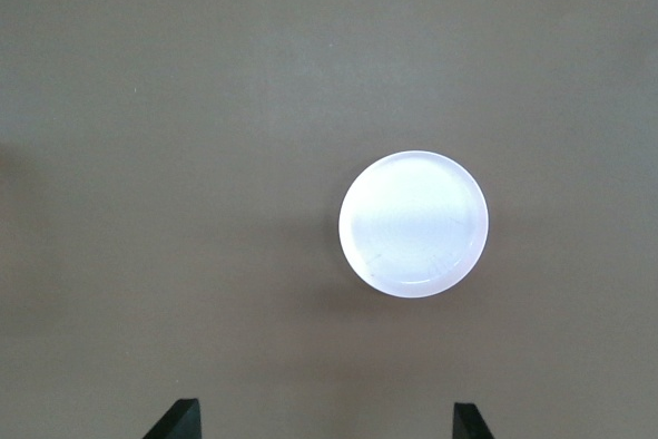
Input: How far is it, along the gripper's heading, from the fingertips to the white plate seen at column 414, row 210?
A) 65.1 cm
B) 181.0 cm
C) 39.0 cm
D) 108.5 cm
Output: C)
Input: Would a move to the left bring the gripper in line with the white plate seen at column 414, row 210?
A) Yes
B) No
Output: B)
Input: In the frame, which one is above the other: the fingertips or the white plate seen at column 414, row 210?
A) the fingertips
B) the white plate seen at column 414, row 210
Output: B)
